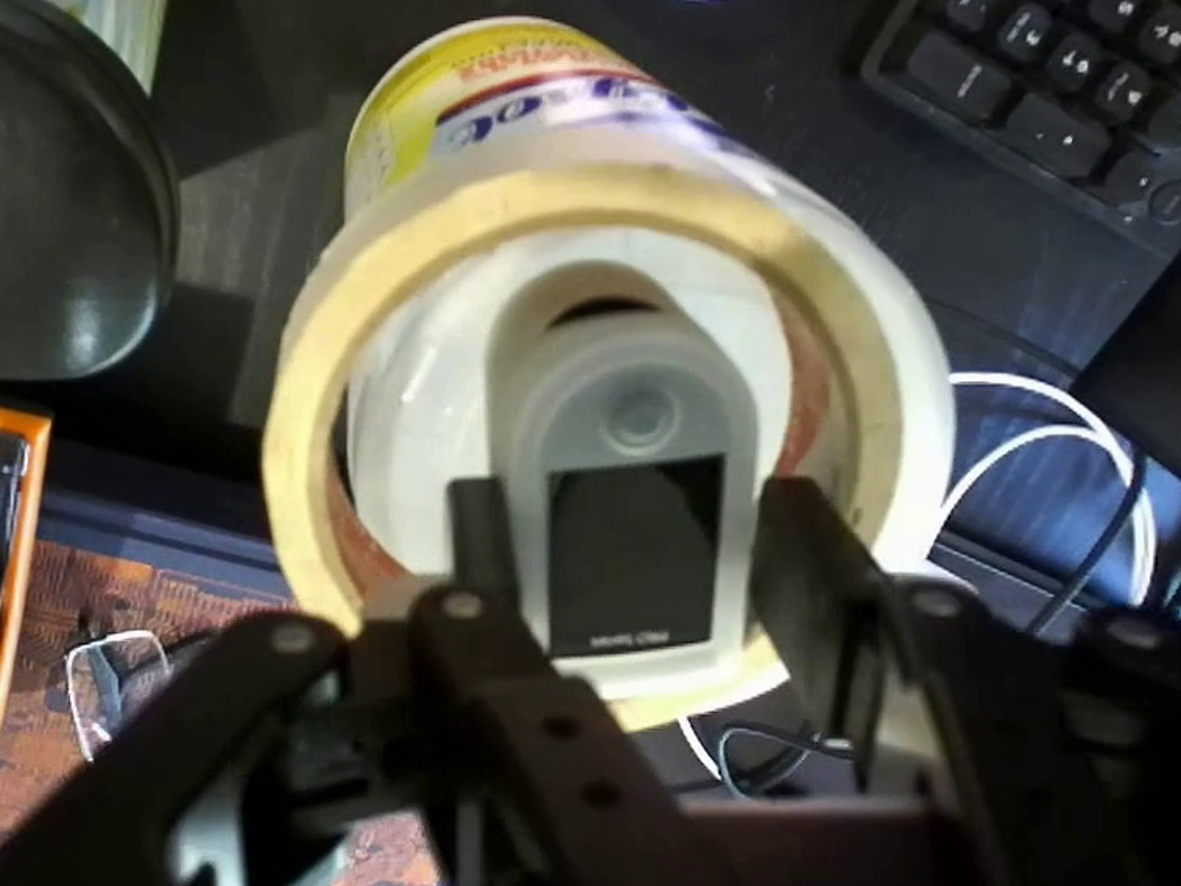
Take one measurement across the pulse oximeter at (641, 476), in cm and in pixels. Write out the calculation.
Actual span ≈ 3.7 cm
Edges: (506, 504), (761, 453)
Span in pixels = √((761 - 506)² + (504 - 453)²) = 260 px
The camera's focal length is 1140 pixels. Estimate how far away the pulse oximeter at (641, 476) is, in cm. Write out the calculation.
Distance from the camera = focal length · actual span / span in pixels = 1140 · 3.7 / 260 = 16.2 cm
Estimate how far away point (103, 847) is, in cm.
9.0
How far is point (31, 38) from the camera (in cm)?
20.5
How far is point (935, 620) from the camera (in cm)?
12.5
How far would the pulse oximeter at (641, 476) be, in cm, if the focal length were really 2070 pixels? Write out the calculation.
Distance from the camera = focal length · actual span / span in pixels = 2070 · 3.7 / 260 = 29.5 cm
